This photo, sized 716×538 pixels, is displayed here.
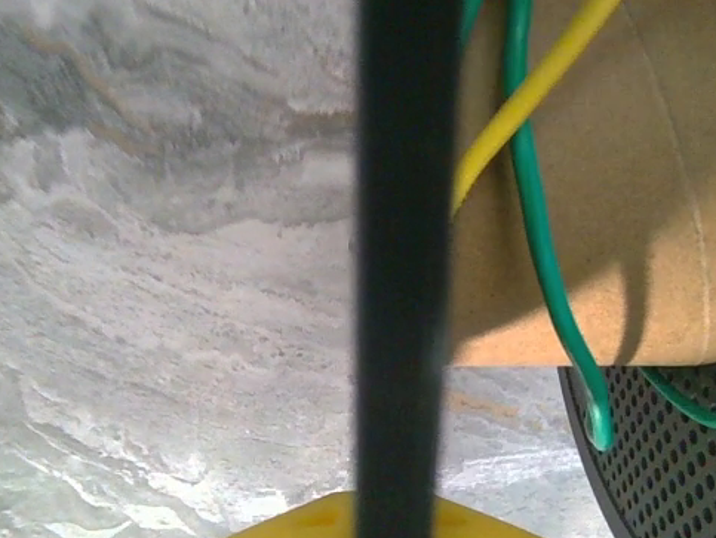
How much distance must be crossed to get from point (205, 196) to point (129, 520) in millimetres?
154

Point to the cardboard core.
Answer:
(655, 171)

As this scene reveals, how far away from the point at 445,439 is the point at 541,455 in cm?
4.9

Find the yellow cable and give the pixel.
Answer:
[552, 74]

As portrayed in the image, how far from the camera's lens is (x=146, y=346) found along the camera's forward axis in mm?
257

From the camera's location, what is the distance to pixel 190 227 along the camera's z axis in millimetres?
254

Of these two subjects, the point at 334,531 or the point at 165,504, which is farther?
the point at 165,504

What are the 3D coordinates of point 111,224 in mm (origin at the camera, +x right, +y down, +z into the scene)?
(-105, -19, 251)

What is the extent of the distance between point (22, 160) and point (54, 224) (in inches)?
1.12

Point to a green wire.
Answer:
[547, 243]

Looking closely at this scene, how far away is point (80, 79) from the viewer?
9.63 inches

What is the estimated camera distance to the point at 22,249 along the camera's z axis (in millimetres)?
249

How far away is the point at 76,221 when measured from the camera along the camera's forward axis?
250 mm

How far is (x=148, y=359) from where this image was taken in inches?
10.15

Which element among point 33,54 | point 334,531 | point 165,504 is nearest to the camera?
point 334,531

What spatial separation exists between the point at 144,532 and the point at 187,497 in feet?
0.088

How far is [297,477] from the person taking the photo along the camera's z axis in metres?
0.269

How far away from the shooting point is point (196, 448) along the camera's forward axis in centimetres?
26.4

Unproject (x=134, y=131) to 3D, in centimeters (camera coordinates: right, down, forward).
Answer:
(-9.4, -5.8, 24.8)

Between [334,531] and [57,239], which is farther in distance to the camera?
[57,239]
